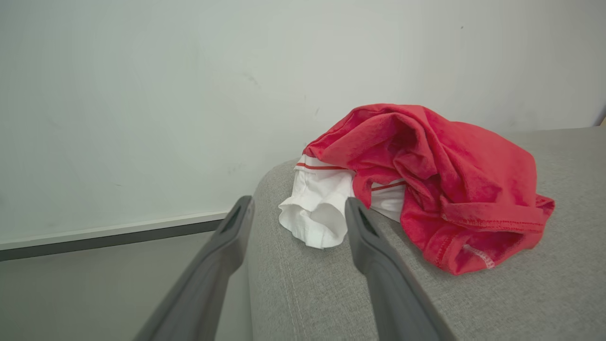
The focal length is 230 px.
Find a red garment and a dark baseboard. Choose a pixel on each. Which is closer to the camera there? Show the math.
Red garment: pixel (476, 212), depth ≈ 15.7 cm
Dark baseboard: pixel (127, 238), depth ≈ 64.1 cm
Comparison: 15.7 < 64.1
Closer: red garment
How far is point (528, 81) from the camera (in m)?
0.669
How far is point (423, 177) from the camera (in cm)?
18.7
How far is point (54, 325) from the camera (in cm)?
45.9
